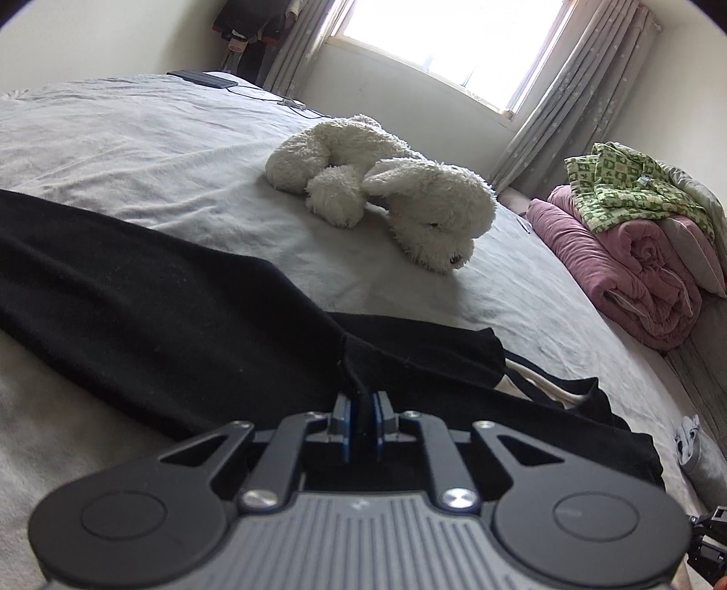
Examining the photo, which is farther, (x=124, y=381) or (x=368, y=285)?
(x=368, y=285)

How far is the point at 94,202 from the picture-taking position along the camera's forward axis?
19.6 cm

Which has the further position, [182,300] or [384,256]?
[384,256]

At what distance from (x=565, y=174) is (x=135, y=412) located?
263.1 centimetres

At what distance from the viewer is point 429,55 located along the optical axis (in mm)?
1808

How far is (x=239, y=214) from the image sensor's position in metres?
0.27

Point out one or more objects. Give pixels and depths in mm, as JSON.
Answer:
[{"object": "grey bed", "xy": [136, 145], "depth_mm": 309}, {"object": "black garment", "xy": [149, 295], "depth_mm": 159}, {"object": "white plush dog", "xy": [386, 194], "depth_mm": 326}]

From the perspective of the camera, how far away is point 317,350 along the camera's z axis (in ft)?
0.60

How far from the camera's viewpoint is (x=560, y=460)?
0.220 feet

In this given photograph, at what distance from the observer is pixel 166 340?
0.472ft

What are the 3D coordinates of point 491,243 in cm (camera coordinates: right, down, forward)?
(26.4, -15.1, 63.0)

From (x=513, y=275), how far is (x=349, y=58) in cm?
216.5

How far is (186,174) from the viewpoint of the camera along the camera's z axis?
28.9cm

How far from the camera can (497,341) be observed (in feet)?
0.88

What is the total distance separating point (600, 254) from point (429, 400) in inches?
34.67

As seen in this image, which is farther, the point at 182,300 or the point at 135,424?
the point at 182,300

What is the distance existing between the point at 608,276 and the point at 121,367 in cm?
95.8

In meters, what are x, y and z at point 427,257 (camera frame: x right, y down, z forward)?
(0.074, -0.068, 0.359)
